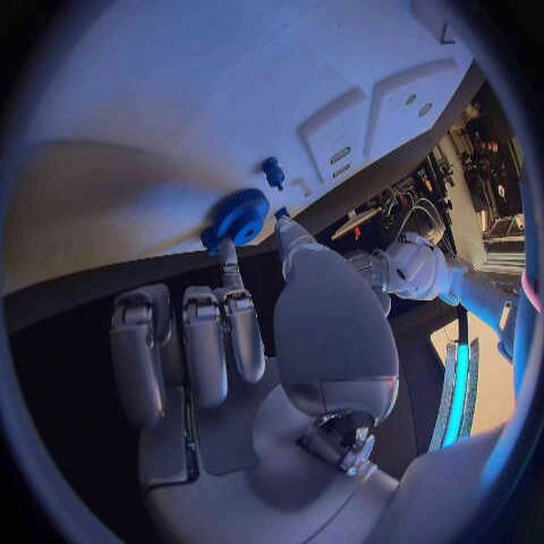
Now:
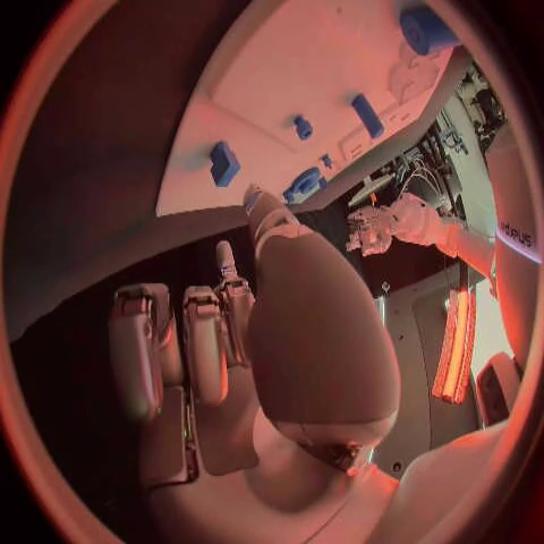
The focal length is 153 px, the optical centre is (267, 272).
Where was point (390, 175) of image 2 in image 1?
[376, 208]
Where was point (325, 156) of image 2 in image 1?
[268, 164]
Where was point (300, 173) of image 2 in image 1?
[220, 203]
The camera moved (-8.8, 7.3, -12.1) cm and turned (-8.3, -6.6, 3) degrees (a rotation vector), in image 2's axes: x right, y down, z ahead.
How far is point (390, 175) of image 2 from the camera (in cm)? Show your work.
In image 1: (376, 208)
Lens distortion: too large to triangulate
Depth by eye ≈ 112.8 cm
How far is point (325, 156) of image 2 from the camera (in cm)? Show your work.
In image 1: (268, 164)
Lens distortion: too large to triangulate
Depth by eye ≈ 21.4 cm
